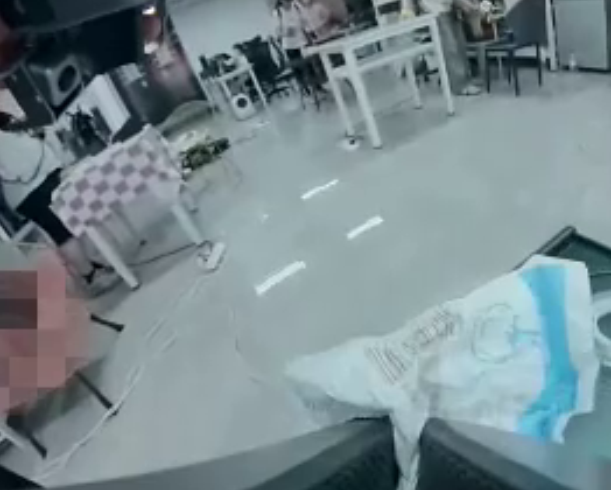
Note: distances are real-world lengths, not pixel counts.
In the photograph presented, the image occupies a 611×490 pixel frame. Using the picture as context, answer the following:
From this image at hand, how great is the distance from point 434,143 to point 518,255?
1.546m

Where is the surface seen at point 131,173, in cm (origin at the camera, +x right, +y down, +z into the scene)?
(-122.2, -48.3, 246.2)

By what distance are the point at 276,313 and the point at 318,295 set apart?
0.780 feet

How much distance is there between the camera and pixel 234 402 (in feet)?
4.908

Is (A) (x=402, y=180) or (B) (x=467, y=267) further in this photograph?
(A) (x=402, y=180)

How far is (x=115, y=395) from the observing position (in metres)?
1.871

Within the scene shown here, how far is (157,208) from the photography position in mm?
4024

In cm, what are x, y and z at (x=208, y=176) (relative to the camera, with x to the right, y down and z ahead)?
(-121.4, -84.1, 447.1)

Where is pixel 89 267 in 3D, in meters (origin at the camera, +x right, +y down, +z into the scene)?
(-2.029, 0.199, 3.263)

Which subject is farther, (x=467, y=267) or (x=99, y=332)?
(x=99, y=332)

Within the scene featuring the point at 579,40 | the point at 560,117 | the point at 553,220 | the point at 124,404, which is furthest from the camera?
the point at 579,40

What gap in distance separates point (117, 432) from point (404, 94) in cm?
432.0

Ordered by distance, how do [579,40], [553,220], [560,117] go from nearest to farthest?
[553,220]
[560,117]
[579,40]

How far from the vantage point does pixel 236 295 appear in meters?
2.129

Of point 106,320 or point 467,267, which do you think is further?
point 106,320

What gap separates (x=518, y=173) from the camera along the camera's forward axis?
1.855 metres

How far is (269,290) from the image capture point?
2.028m

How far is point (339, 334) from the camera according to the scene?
1.533 metres

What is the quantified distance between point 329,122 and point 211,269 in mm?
2621

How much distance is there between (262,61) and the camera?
687.8cm

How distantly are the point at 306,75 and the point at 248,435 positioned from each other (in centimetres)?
501.6

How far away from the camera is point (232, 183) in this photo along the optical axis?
151.67 inches

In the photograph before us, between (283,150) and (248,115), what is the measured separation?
129.51 inches
